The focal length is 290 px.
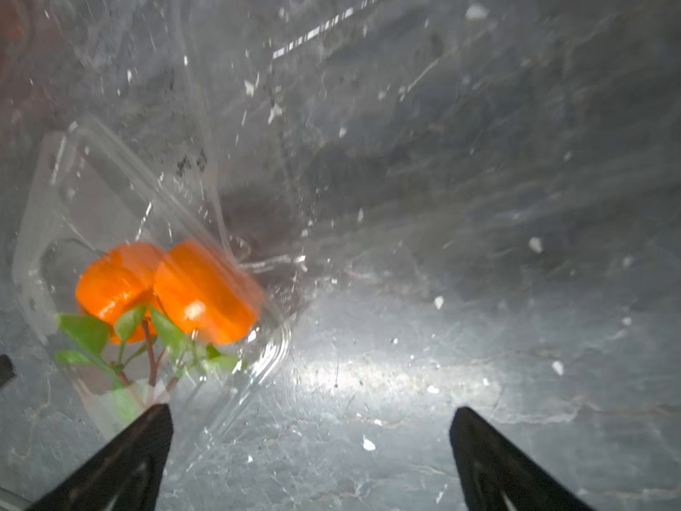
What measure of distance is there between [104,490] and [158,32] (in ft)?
0.84

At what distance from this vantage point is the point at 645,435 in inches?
5.70

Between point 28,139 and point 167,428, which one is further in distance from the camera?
point 28,139

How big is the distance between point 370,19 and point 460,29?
46mm

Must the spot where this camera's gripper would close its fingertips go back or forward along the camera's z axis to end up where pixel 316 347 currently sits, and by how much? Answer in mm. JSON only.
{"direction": "forward", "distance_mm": 93}

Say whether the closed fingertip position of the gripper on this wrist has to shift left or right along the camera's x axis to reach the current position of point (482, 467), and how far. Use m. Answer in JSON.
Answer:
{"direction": "right", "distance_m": 0.048}

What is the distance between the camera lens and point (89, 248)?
243mm

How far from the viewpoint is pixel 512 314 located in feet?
0.51

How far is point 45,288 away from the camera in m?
0.27

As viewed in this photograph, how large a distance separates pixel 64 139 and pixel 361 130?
27.4cm

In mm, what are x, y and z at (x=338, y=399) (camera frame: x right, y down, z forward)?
(-2, 88, 188)

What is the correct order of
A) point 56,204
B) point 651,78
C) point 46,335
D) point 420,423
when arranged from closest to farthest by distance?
point 651,78 → point 420,423 → point 56,204 → point 46,335

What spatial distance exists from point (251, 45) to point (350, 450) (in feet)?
0.83

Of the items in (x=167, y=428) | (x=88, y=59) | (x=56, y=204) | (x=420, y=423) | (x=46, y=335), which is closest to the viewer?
(x=167, y=428)

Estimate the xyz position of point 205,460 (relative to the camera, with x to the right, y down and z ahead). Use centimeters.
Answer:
(-11.4, 16.0, 23.0)

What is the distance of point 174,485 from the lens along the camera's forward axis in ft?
0.80

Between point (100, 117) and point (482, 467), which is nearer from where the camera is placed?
point (482, 467)

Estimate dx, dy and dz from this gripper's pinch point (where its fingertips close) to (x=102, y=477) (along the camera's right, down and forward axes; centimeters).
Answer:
(-4.4, -0.5, -3.7)

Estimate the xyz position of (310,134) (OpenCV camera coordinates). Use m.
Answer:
(-0.019, -0.069, 0.173)

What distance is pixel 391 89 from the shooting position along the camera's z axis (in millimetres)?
157

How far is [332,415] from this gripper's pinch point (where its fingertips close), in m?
0.11

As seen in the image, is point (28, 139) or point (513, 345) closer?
point (513, 345)

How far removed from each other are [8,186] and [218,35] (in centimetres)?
29.4

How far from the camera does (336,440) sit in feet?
0.63

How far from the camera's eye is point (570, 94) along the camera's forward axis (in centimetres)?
13.7

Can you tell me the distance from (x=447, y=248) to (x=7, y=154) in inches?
16.85

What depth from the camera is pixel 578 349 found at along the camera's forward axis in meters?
0.15
